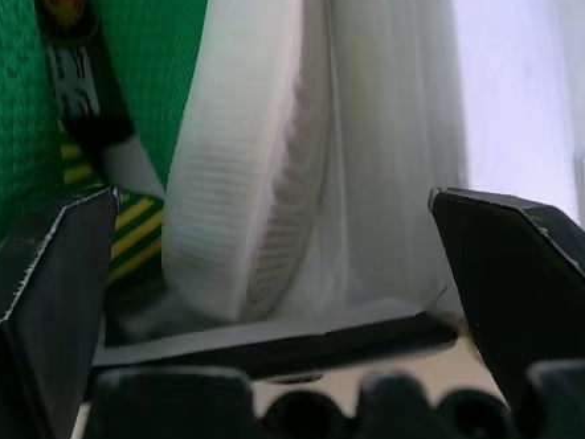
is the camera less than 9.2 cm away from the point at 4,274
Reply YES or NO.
YES
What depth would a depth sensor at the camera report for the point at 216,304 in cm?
roughly 10.8 cm
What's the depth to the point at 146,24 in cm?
roughly 10.8 cm
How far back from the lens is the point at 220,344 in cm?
roughly 9.5 cm
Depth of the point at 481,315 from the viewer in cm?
roughly 9.0 cm
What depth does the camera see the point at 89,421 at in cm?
roughly 5.1 cm
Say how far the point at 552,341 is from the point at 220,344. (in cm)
roughly 5.2 cm
